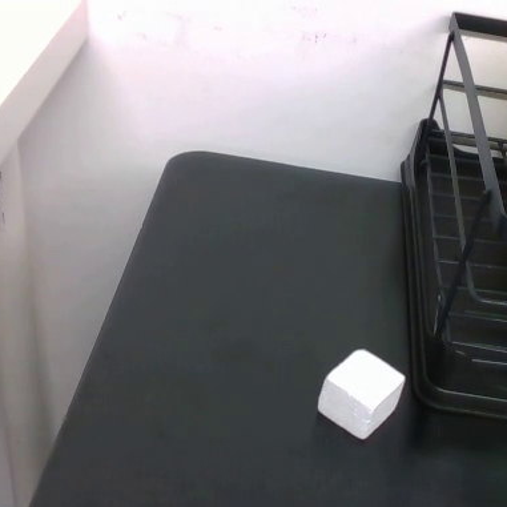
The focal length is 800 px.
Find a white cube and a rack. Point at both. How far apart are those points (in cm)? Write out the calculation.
White cube: pixel (361, 391), depth ≈ 45.2 cm
Rack: pixel (501, 351), depth ≈ 48.8 cm
Difference in the image plane ≈ 8.9 cm
Depth difference = 48.8 - 45.2 = 3.6 cm
Distance = √(difference in the image plane² + depth difference²) = √(8.9² + 3.6²) = 9.6 cm
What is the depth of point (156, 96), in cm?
71.3
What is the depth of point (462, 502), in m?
0.436
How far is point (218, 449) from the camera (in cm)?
44.1
